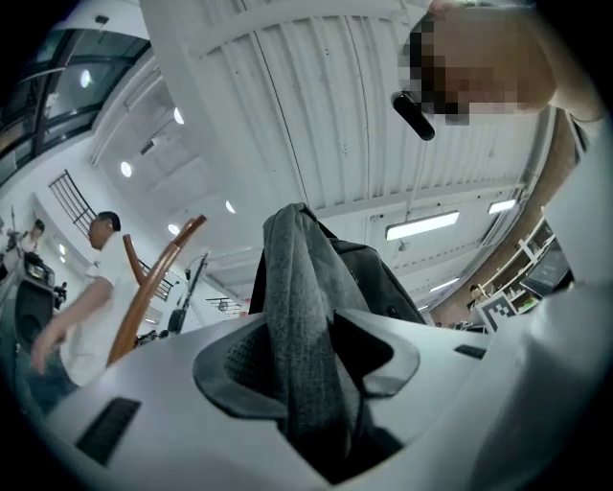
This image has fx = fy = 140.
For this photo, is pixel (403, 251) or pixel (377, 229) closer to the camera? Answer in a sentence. Pixel (377, 229) is the nearer one.
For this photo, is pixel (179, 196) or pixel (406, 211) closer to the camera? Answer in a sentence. Pixel (179, 196) is the nearer one.
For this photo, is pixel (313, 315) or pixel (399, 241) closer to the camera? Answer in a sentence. Pixel (313, 315) is the nearer one.
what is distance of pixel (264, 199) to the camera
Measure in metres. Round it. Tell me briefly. Around 1.6 meters.
